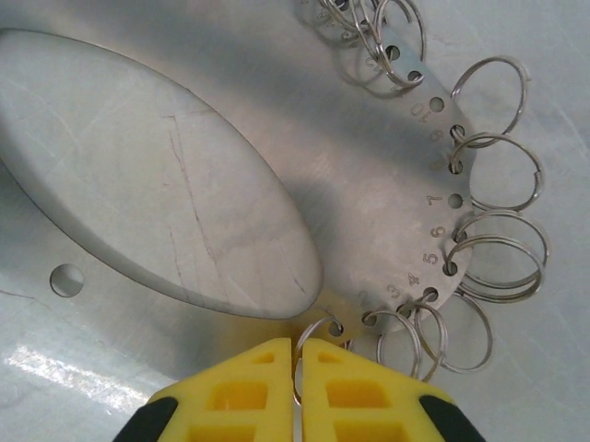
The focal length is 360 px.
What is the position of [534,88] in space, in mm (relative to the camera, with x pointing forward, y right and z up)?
(104, 71, 39)

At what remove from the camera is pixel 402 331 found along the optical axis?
0.104 metres

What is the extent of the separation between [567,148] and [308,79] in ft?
0.256

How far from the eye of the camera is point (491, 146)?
104 mm

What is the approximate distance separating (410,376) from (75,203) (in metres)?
0.107

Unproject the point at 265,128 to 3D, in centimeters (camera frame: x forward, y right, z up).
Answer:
(10.3, -0.7, 2.7)

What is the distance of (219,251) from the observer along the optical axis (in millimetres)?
103

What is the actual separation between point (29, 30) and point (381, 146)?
105mm

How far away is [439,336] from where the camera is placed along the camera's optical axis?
0.104m

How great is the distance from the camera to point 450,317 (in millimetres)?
104

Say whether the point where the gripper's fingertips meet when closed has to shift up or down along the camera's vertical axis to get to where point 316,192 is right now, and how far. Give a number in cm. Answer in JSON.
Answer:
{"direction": "up", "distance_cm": 4.3}

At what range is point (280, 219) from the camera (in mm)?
103

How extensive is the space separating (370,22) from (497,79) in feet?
0.132

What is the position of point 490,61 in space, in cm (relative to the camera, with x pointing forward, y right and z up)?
(10.4, 5.8, 4.7)

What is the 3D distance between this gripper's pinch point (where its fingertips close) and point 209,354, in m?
0.027

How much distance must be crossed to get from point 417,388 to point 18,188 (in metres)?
0.113

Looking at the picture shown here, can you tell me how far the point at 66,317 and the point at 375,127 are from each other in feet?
0.338

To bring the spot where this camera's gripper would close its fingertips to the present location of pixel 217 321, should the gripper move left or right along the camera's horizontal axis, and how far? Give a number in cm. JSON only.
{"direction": "left", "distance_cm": 2.2}

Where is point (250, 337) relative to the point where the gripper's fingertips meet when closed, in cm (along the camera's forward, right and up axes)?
(1.0, -1.3, 0.2)

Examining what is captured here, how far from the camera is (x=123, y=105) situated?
0.102m

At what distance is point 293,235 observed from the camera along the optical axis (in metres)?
0.103

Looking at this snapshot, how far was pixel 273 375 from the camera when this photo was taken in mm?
72
